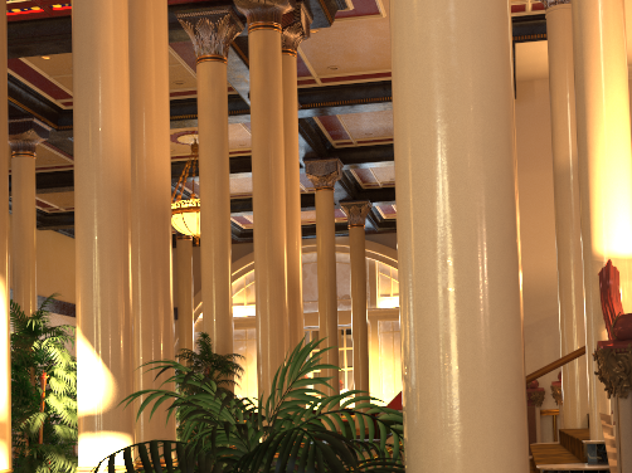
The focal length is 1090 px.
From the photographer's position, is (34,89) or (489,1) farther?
(34,89)

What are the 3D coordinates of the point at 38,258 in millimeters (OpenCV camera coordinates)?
(-6498, 554, 26055)

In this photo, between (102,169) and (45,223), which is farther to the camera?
(45,223)

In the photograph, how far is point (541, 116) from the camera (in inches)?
681

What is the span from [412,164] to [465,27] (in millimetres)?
398

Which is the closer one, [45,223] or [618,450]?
[618,450]

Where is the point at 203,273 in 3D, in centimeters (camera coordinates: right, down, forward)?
(-127, 44, 1260)

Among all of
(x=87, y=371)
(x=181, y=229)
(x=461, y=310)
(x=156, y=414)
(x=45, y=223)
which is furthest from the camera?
(x=45, y=223)

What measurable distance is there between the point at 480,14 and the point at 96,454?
439 cm

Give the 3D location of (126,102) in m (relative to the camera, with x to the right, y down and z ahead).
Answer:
(-1.21, -0.84, 7.11)

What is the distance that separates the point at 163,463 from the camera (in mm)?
7437

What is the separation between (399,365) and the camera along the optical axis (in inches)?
1108

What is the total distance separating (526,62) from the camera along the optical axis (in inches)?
651

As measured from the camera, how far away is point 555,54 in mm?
11710

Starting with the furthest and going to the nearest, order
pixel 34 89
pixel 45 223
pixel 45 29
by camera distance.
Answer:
pixel 45 223 → pixel 34 89 → pixel 45 29

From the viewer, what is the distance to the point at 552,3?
465 inches

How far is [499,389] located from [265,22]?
9.52 m

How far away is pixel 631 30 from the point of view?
1536cm

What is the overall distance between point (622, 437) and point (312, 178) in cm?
1530

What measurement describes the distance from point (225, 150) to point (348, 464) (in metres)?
9.83

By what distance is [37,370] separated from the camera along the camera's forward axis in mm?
7608

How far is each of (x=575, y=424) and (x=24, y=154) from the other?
9795 mm

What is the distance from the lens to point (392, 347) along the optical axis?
92.7ft
